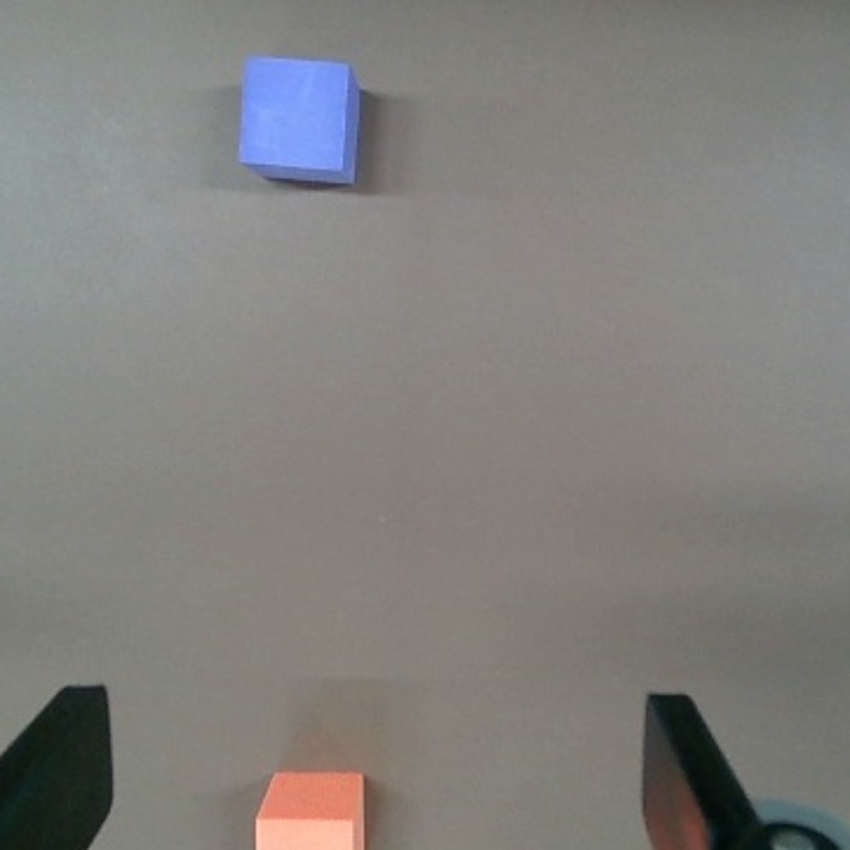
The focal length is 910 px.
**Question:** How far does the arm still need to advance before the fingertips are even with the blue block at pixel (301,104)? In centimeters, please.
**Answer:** 37.2 centimeters

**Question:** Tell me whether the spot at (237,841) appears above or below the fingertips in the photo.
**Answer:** below

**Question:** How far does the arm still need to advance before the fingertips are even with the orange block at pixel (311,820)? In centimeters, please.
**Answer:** 36.4 centimeters

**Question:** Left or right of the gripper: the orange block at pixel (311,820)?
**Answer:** left

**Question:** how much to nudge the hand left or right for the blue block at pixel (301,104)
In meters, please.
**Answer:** left: 0.067 meters

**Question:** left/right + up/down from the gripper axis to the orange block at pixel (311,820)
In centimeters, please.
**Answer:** left: 6.8 centimeters, down: 25.5 centimeters

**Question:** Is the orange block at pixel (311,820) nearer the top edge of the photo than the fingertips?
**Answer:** no

